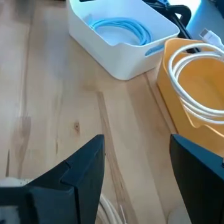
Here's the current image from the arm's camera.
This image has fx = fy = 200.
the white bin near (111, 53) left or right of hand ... left
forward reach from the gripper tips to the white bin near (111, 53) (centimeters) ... 25.0
